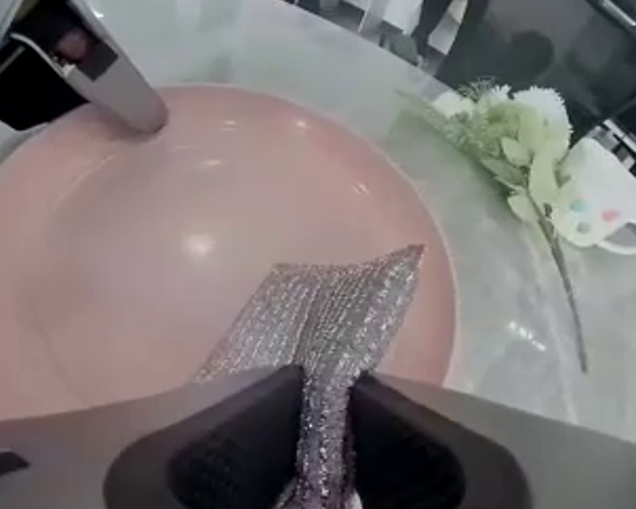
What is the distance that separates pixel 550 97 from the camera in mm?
273

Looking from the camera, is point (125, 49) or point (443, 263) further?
point (125, 49)

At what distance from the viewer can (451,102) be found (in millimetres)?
294

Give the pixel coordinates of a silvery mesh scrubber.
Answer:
[333,308]

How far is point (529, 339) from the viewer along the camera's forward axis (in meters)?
0.211

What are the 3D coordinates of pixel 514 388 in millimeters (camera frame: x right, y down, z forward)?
(128, 91, 187)

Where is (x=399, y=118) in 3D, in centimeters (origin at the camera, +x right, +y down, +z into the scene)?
(9.1, -15.1, 33.1)

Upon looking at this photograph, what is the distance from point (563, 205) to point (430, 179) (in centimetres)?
13.4

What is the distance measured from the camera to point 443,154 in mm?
314

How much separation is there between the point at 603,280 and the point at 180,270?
40.1 cm

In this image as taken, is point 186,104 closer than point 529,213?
Yes

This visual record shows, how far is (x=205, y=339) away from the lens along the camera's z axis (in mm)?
147

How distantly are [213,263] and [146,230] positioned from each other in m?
0.043

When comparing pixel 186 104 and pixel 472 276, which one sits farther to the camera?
pixel 472 276

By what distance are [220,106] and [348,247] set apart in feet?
0.455

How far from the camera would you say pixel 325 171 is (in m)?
0.225

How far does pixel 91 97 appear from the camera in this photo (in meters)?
0.136

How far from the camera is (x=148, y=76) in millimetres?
251
